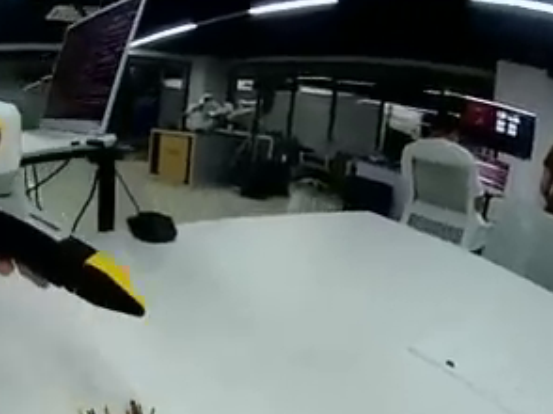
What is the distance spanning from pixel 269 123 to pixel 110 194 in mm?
5064

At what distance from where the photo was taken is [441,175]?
2.286m

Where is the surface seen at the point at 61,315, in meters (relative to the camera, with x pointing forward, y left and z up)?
(0.330, 0.205, -0.099)

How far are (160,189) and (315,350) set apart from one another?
465.9cm

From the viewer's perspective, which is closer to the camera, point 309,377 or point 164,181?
point 309,377

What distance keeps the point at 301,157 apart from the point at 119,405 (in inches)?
210.88

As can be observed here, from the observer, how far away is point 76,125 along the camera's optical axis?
59.9cm

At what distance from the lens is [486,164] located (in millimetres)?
2858

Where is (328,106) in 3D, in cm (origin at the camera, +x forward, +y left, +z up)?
(538.0, -75.4, 139.9)

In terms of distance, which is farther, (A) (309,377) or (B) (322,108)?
(B) (322,108)

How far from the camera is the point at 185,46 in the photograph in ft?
18.896

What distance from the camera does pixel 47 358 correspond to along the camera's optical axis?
261 millimetres

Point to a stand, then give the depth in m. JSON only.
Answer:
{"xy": [108, 191], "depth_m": 0.745}

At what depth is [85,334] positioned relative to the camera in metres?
0.308

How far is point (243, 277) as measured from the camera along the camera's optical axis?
0.500 m

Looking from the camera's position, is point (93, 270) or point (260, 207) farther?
point (260, 207)

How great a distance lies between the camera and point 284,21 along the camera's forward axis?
5.418 m

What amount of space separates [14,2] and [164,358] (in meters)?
5.837
